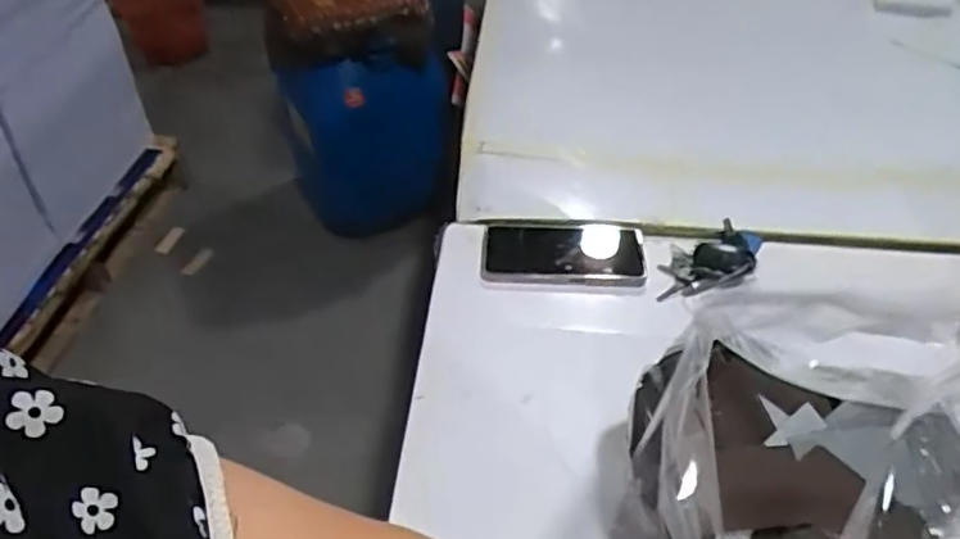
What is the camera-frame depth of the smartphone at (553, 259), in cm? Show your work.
Edges: (481, 251), (645, 258)
True span parallel to the image plane ≈ 17.0 cm
Span in the image = √((645 − 481)² + (258 − 251)²) = 164 px
Focal length ≈ 720 px
Depth = focal length × true span ÷ span in the image = 720 × 17.0 ÷ 164 = 74.6 cm
